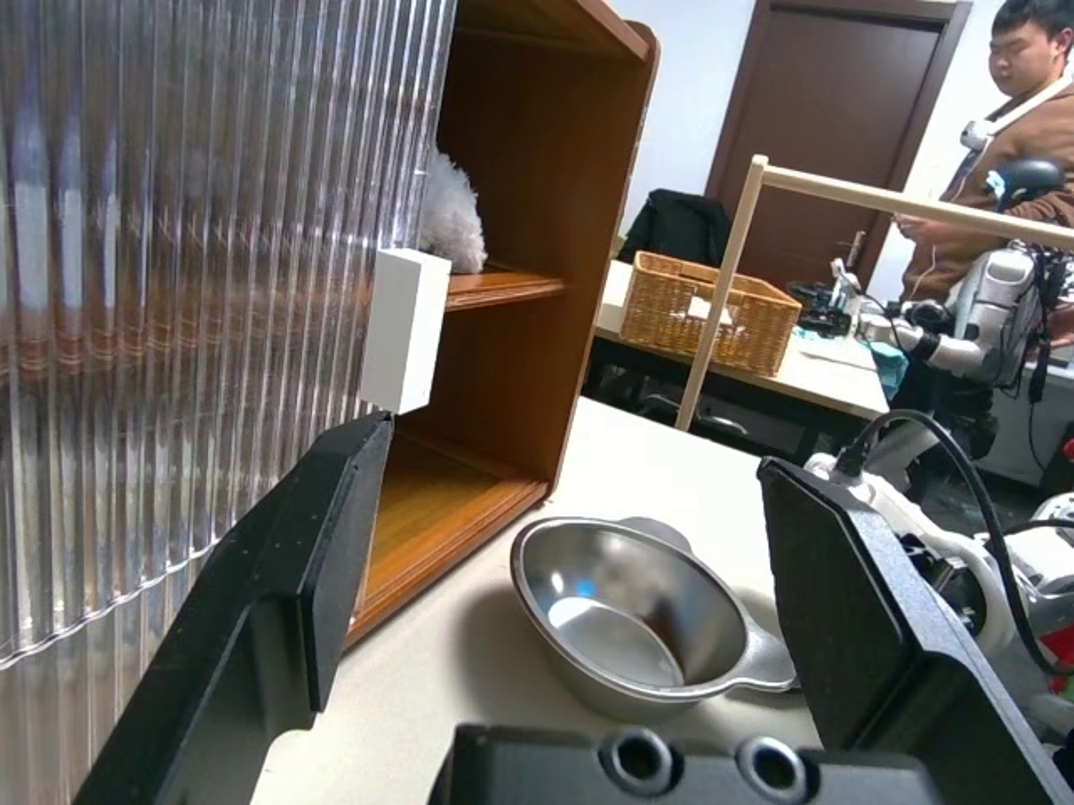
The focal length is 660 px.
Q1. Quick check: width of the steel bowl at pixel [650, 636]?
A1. Best guess: 133 millimetres.

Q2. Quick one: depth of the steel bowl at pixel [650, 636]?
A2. Its depth is about 386 millimetres.

